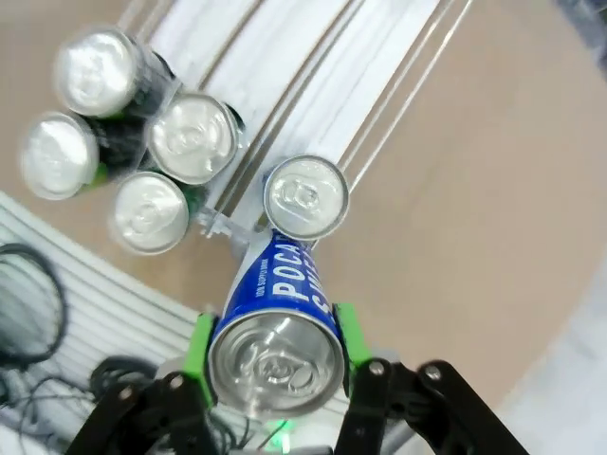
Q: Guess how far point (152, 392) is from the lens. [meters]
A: Roughly 0.093 meters.
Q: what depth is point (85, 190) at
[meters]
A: Roughly 0.188 meters.
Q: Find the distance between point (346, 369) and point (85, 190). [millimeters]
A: Roughly 186 millimeters.
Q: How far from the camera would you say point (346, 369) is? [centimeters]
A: Roughly 11.5 centimeters.
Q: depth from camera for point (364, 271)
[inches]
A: Roughly 14.9 inches.
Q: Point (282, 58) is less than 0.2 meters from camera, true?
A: No.
